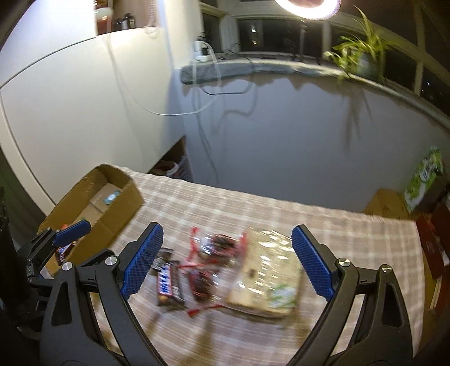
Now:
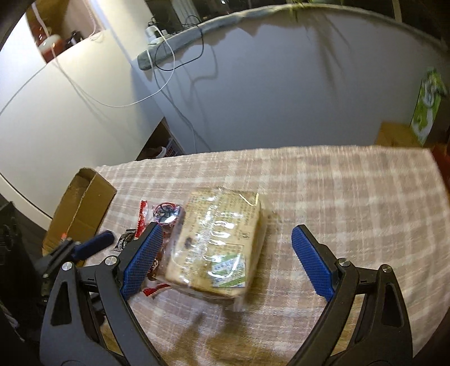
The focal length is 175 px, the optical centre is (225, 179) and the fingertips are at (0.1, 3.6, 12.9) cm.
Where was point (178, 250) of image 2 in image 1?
[244, 278]
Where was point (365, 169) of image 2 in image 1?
[369, 232]
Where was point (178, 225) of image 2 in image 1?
[242, 257]
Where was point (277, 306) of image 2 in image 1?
[304, 322]
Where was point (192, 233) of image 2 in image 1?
[257, 266]
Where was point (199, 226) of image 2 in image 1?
[263, 261]
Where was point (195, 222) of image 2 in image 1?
[258, 257]
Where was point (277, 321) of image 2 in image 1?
[304, 333]
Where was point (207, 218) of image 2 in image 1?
[269, 255]
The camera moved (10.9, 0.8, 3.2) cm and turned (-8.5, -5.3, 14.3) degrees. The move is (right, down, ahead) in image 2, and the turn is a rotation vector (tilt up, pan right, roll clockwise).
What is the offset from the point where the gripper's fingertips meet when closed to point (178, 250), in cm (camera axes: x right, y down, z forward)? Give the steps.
Match in image 1: (244, 278)
Lens distortion: too large to triangulate
Estimated depth ≈ 15.5 cm
Right of the camera ≈ -4.5 cm
Down from the camera ≈ 6.8 cm
Offset = (right, down, depth) − fingertips = (-4.5, 6.8, 15.5) − (0.1, 3.6, 12.9) = (-4.6, 3.2, 2.6) cm
Is that point where the fingertips would close? no
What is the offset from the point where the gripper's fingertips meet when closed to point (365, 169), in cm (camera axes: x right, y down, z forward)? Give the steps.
Match in image 1: (369, 232)
Lens distortion: too large to triangulate
Estimated depth ≈ 17.3 cm
Right of the camera ≈ 18.4 cm
Down from the camera ≈ -1.4 cm
Offset = (right, down, depth) − fingertips = (18.4, -1.4, 17.3) − (0.1, 3.6, 12.9) = (18.3, -5.0, 4.4) cm
Is that point where the fingertips would close? no
